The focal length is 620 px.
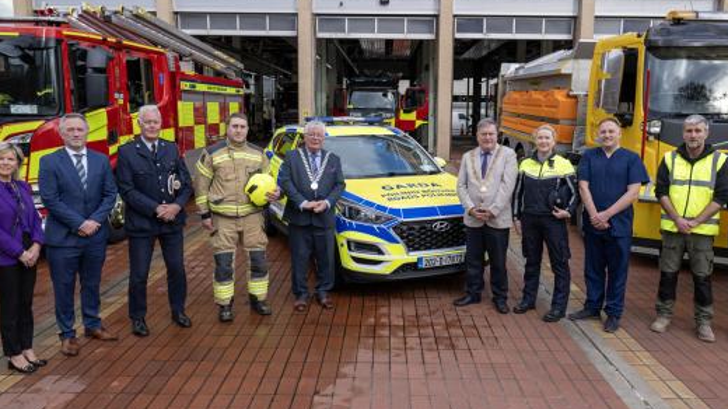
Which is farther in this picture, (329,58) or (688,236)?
(329,58)

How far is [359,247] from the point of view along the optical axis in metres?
5.92

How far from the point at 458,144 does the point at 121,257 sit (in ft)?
64.6

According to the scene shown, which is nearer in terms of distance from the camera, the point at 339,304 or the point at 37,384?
the point at 37,384

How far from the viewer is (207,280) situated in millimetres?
6822

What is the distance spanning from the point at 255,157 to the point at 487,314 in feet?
8.29

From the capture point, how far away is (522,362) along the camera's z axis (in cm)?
460

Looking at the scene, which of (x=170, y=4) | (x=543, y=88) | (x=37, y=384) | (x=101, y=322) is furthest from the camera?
(x=170, y=4)

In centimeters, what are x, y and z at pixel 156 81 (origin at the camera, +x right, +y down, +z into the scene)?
(-330, -195, 990)

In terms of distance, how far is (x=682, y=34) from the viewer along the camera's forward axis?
6.75 meters

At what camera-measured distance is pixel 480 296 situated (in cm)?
597

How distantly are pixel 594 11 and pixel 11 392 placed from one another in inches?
725

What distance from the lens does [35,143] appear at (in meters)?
6.77

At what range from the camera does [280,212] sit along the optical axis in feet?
25.2

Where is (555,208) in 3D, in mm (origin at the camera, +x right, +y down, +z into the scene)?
(1659, 30, 5312)

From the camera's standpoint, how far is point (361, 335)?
5.15 meters

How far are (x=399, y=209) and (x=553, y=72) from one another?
19.0ft

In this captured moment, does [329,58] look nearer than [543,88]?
No

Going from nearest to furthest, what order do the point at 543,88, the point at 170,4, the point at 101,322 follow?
the point at 101,322
the point at 543,88
the point at 170,4

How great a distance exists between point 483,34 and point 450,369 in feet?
53.6

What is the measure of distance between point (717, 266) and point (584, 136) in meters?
2.90

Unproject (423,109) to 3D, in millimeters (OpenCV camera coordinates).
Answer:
(1973, -3129, 20354)

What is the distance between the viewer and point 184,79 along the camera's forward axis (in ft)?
35.9
